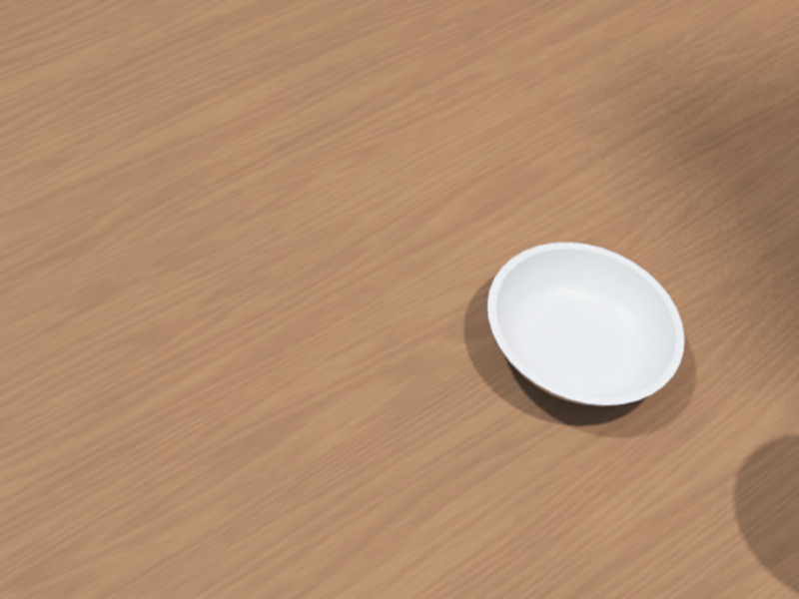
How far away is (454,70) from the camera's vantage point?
28.50 inches

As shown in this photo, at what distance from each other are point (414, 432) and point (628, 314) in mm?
106

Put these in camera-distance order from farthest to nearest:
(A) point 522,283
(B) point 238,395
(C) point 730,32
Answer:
(C) point 730,32 > (A) point 522,283 > (B) point 238,395

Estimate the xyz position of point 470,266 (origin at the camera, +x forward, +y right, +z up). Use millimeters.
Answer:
(655, 29, 14)

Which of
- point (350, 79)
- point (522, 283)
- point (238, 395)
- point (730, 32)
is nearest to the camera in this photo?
point (238, 395)

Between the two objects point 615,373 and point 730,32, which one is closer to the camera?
point 615,373

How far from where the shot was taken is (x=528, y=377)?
0.602m

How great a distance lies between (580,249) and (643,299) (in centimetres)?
3.2

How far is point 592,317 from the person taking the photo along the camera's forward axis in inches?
25.36

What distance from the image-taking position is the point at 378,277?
642 mm

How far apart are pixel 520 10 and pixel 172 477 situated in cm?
30.6

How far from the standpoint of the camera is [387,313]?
631 millimetres

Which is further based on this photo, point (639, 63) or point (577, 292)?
point (639, 63)

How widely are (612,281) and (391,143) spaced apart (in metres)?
0.114

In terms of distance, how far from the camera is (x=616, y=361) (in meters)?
0.633

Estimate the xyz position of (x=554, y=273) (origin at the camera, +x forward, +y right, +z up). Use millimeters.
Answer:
(647, 62, 11)

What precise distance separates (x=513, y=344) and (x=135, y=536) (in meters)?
0.165

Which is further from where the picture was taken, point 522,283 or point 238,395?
point 522,283

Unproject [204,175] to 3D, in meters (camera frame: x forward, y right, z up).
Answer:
(0.658, -0.079, 0.051)

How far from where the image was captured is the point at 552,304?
25.37 inches

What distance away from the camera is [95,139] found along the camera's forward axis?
659 millimetres

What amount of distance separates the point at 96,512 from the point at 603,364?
0.669ft

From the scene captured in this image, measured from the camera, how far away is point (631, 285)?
64.6 cm
